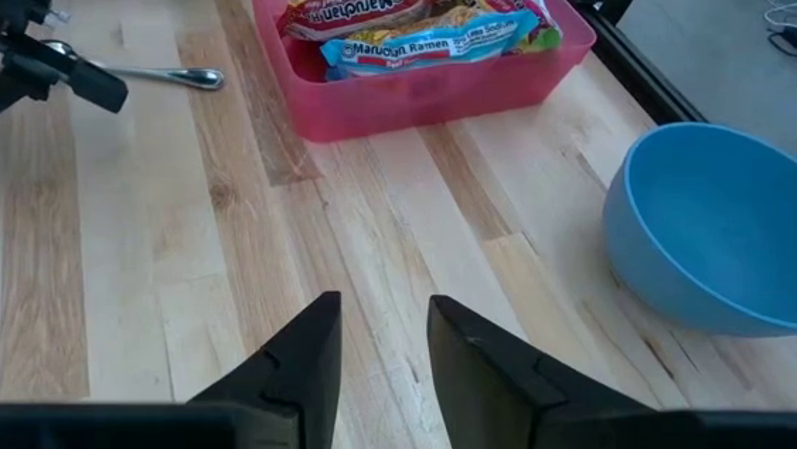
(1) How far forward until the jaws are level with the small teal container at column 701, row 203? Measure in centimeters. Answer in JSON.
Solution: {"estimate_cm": 23.3}
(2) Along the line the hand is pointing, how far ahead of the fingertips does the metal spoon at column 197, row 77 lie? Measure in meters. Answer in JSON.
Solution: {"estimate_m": 0.310}
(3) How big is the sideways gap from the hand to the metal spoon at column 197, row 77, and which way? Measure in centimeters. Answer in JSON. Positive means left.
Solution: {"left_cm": 13.4}
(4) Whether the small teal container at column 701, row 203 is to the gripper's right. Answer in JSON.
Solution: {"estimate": true}
